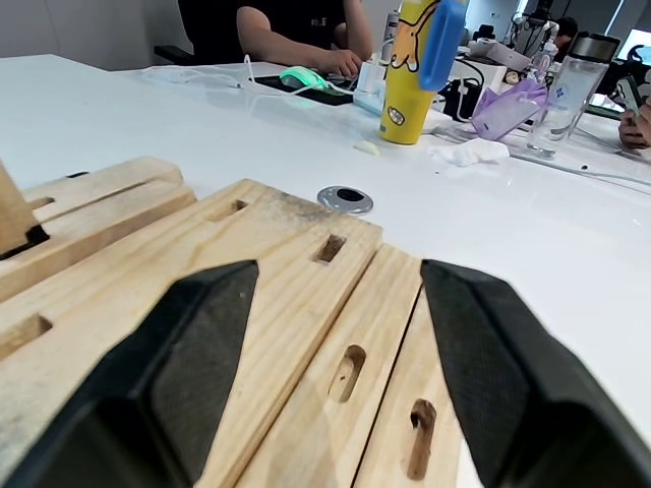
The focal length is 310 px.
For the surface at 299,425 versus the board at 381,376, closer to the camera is the surface at 299,425.
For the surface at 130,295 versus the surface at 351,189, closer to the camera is the surface at 130,295.
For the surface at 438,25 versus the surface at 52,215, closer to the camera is the surface at 52,215.
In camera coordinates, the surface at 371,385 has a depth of 0.136 m.
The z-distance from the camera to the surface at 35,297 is 0.148 m.
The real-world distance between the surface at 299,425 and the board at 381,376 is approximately 0.043 m.
